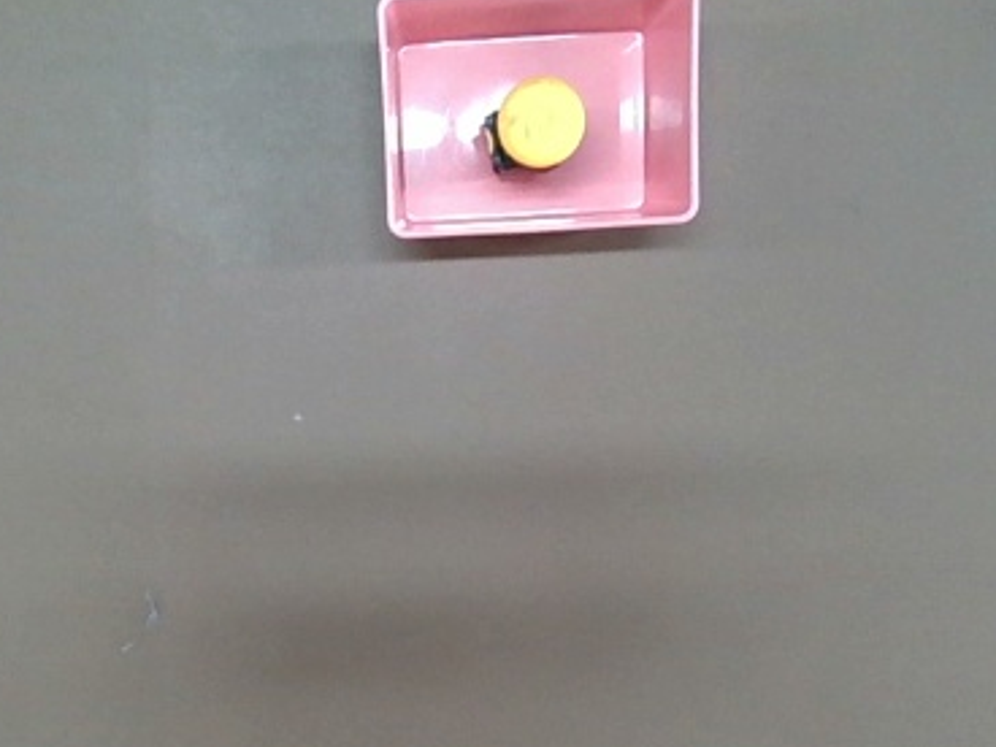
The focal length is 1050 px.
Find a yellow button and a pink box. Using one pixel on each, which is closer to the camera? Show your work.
Yellow button: at (545, 106), depth: about 46.4 cm
Pink box: at (615, 36), depth: about 53.0 cm
Compare the depths: 46.4 < 53.0
Closer to the camera: yellow button
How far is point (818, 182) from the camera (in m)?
0.548
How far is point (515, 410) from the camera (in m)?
0.576
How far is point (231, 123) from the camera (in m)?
0.550
